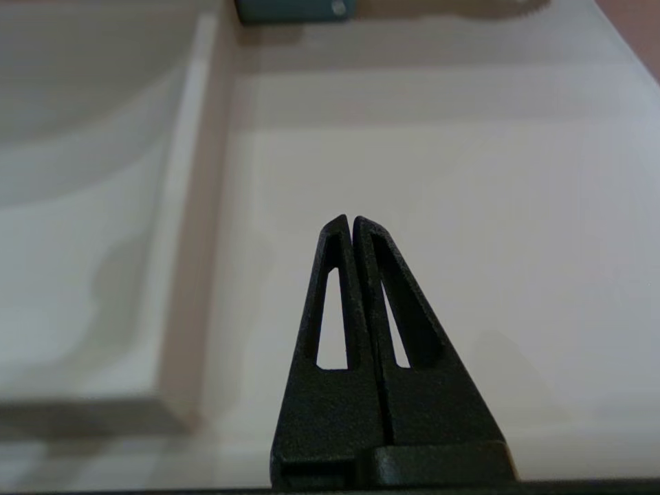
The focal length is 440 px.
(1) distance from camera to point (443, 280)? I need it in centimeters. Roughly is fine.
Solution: Close to 28 centimeters.
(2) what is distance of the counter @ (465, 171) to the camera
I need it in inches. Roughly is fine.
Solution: Somewhere near 13 inches.
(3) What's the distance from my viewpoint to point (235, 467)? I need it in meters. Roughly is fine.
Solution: Roughly 0.22 meters from the viewpoint.
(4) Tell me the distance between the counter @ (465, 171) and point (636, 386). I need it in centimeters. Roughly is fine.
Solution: I'd say 17 centimeters.
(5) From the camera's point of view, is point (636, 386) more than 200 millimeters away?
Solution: yep
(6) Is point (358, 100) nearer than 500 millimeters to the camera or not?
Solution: yep
